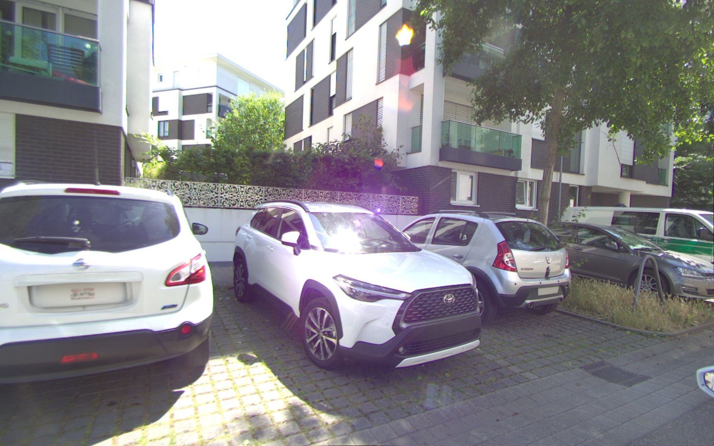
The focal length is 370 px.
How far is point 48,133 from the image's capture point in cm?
767

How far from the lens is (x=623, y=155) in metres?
18.4

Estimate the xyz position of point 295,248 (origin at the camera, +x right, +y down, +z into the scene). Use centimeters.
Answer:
(-74, 25, 422)

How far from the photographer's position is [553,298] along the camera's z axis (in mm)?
5300

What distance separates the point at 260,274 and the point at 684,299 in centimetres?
720

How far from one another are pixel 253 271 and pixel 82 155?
5.66 meters

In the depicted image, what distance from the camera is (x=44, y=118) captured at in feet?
25.0

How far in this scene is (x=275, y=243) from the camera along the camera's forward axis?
4.62 metres

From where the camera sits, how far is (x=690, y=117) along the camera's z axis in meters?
8.01

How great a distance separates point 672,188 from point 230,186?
28214 mm

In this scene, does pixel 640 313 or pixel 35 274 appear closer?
pixel 35 274

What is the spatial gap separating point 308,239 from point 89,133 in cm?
693

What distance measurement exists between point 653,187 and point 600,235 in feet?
51.4

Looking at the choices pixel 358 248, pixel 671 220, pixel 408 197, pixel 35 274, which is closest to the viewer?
pixel 35 274

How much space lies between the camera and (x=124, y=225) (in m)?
2.88

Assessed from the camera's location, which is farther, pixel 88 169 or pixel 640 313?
pixel 88 169

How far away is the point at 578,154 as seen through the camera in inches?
685

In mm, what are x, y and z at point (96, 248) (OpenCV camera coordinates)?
(-1810, 150, 2519)

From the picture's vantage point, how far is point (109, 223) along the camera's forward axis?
8.96 ft

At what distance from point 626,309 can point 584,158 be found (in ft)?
46.0

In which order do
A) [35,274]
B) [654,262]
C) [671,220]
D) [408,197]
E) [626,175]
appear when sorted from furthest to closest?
[626,175]
[408,197]
[671,220]
[654,262]
[35,274]

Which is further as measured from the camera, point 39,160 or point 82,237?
point 39,160

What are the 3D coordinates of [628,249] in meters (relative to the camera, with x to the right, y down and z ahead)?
(5.72, 0.49, 7.79)
